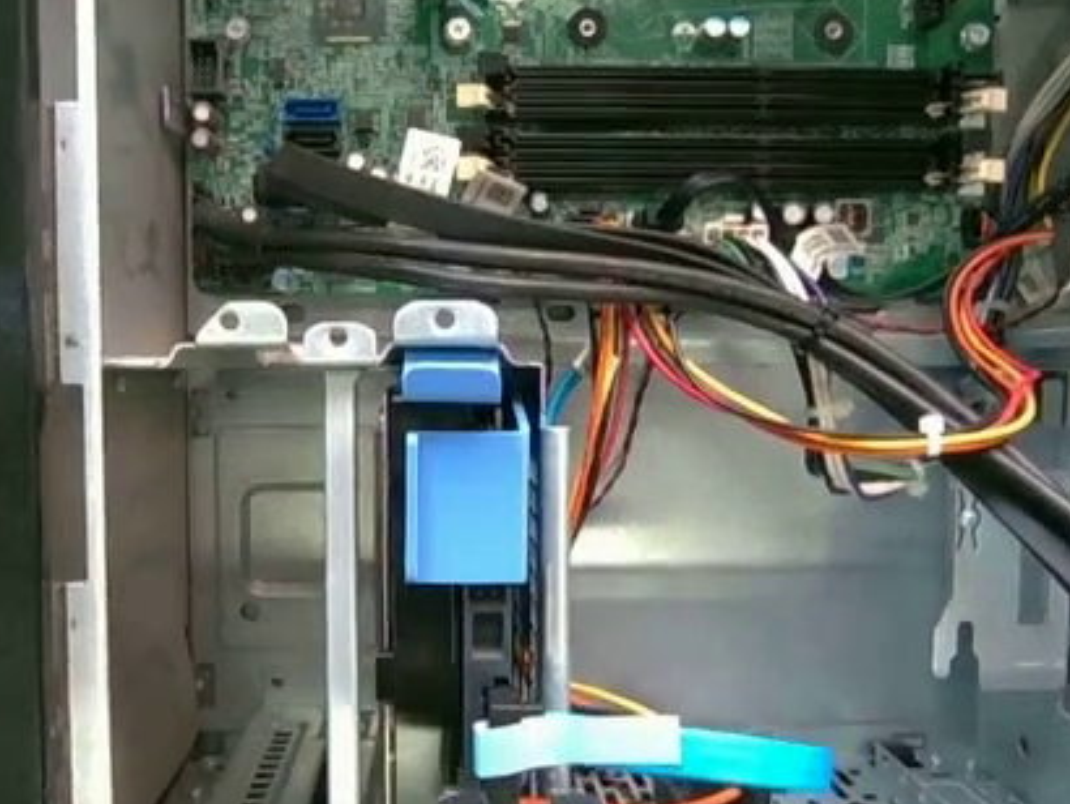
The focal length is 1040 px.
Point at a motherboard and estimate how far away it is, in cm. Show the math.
Position in the image: (538, 1)
Endpoints: (189, 40), (993, 40)
Span in pixels = 993 − 189 = 804 px
True span ≈ 24.4 cm
Depth = focal length × true span ÷ span in pixels = 1040 × 24.4 ÷ 804 = 31.6 cm
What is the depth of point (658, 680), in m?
0.342
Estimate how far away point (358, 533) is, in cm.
18.4
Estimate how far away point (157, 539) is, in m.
0.291
